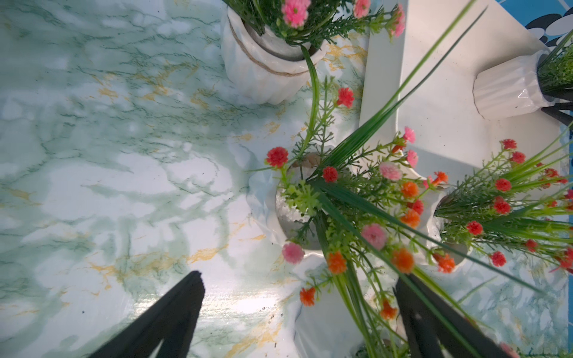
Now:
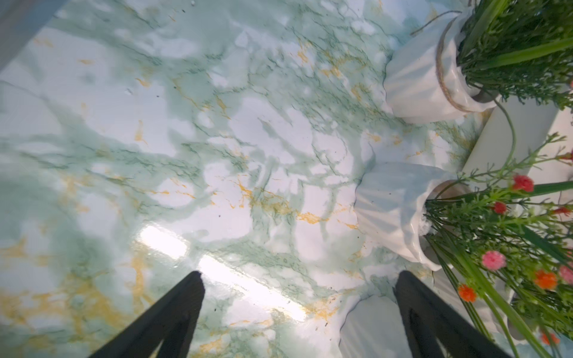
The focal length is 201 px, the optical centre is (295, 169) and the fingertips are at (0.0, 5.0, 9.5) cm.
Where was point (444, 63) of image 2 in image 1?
[239, 38]
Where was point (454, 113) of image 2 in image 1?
[291, 80]
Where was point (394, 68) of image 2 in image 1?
[224, 58]
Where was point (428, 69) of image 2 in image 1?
[234, 48]
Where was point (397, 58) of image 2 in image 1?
[221, 45]
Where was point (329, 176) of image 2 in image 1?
[208, 201]
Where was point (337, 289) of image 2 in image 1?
[272, 305]
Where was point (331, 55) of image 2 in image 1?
[147, 75]
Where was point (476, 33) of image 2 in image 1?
out of view
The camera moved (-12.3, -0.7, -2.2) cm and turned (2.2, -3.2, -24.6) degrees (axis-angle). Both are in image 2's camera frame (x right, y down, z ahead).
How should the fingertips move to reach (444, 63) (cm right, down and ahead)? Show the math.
In image 1: (239, 38)
Lens distortion: small
Without the rotation = (239, 38) rotated by (-2.2, 3.2, 24.6) degrees = (308, 41)
Disparity in x = 308 - 444 = -136 px
Pixels from centre = 308 - 295 = 13 px
Depth = (focal length * move right - pixels from centre * move ahead) / disparity = (201 * (-12.3) - 13 * (-2.2)) / (-136) = (-2472.3 - (-28.6)) / (-136) = -2443.7 / (-136) = 18.0 cm
Right of the camera: about 13.4 cm
Down from the camera: about -8.8 cm
Offset = (right, down, depth) - fingertips = (13.4, -8.8, 18.0) - (0.0, 5.0, 9.5) = (13.4, -13.8, 8.5) cm
Between the fingers? no
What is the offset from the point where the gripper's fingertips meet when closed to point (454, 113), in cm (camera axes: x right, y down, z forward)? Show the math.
In image 1: (291, 80)
Lens distortion: small
Without the rotation = (291, 80) rotated by (-2.2, 3.2, 24.6) degrees = (337, 97)
Disparity in x = 337 - 454 = -117 px
Pixels from centre = 337 - 295 = 42 px
Depth = (focal length * move right - pixels from centre * move ahead) / disparity = (201 * (-12.3) - 42 * (-2.2)) / (-117) = (-2472.3 - (-92.4)) / (-117) = -2379.9 / (-117) = 20.3 cm
Right of the camera: about 16.1 cm
Down from the camera: about -5.3 cm
Offset = (right, down, depth) - fingertips = (16.1, -5.3, 20.3) - (0.0, 5.0, 9.5) = (16.1, -10.3, 10.8) cm
Between the fingers? no
